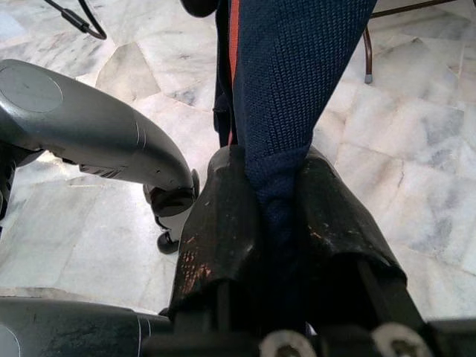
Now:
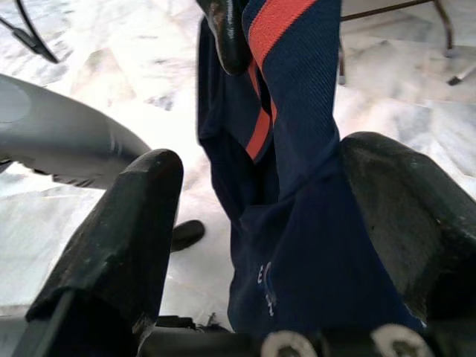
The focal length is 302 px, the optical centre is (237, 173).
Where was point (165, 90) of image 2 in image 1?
[188, 85]
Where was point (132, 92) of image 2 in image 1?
[157, 86]
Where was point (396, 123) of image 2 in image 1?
[424, 125]
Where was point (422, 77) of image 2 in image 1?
[456, 78]
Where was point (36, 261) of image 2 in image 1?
[60, 247]
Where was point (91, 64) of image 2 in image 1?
[118, 58]
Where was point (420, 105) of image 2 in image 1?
[452, 107]
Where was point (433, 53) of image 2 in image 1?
[469, 52]
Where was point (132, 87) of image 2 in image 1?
[157, 81]
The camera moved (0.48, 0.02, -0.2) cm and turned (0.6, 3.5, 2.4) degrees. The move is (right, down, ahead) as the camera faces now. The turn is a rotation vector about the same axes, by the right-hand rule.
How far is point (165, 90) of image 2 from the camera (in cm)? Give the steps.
In image 1: (188, 85)
Lens distortion: small
Without the rotation = (188, 85) rotated by (-0.6, -3.5, -2.4) degrees = (165, 90)
Parallax in x = 165 - 165 = 0 px, too small to triangulate
Depth ≈ 111.0 cm
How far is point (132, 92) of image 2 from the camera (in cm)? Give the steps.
In image 1: (157, 86)
Lens distortion: small
Without the rotation = (157, 86) rotated by (-0.6, -3.5, -2.4) degrees = (134, 92)
Parallax in x = 134 - 132 = 2 px, too small to triangulate
Depth ≈ 111.0 cm
